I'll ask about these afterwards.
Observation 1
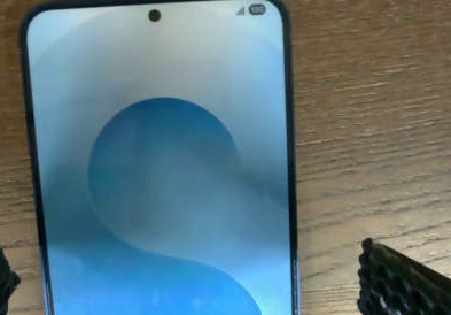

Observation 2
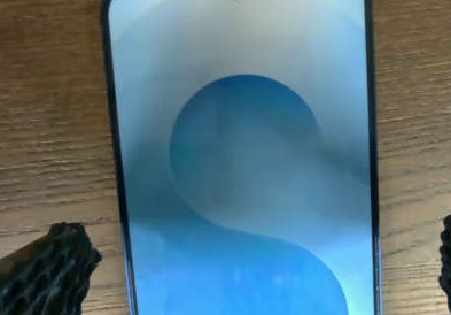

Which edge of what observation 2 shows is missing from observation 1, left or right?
Left.
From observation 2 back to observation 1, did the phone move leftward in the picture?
Yes.
